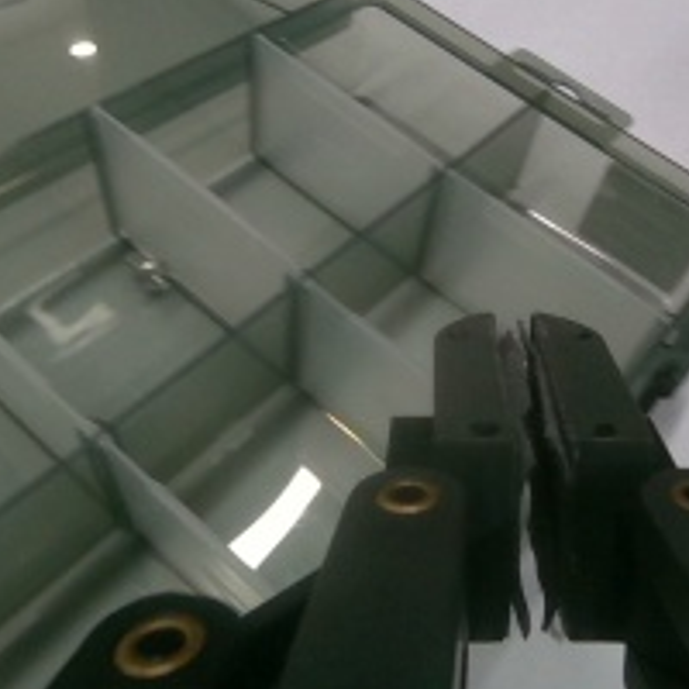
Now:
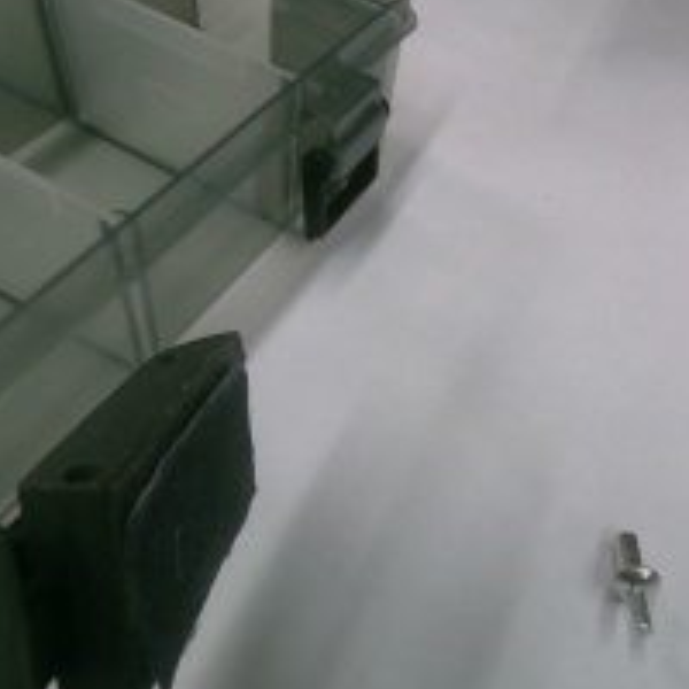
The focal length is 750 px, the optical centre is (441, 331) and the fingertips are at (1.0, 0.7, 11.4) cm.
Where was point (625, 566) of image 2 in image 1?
out of view
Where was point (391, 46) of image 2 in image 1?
out of view
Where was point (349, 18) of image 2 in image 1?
[677, 223]
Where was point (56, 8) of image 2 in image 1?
[445, 202]
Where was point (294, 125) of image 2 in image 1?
[654, 354]
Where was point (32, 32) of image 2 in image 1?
[422, 219]
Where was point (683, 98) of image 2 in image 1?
out of view
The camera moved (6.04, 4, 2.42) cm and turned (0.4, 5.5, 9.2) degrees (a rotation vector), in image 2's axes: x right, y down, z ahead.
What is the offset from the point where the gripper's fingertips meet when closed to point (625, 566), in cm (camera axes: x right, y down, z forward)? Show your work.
In image 1: out of view, so can't triangulate
Depth ~ 13.2 cm
Right of the camera = (x - centre x) * depth / focal length = (625 - 441) * 13.2 / 750 = 3.2 cm
Down from the camera = (y - centre y) * depth / focal length = (566 - 331) * 13.2 / 750 = 4.1 cm
Offset = (right, down, depth) - fingertips = (3.2, 4.1, 13.2) - (1.0, 0.7, 11.4) = (2.2, 3.4, 1.8) cm
Would the fingertips close on that exact spot? no
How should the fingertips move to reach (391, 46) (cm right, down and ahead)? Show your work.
In image 1: out of view, so can't triangulate
Depth ~ 16.8 cm
Right of the camera = (x - centre x) * depth / focal length = (391 - 441) * 16.8 / 750 = -1.1 cm
Down from the camera = (y - centre y) * depth / focal length = (46 - 331) * 16.8 / 750 = -6.4 cm
Offset = (right, down, depth) - fingertips = (-1.1, -6.4, 16.8) - (1.0, 0.7, 11.4) = (-2.1, -7.1, 5.4) cm
Would the fingertips close on that exact spot? no
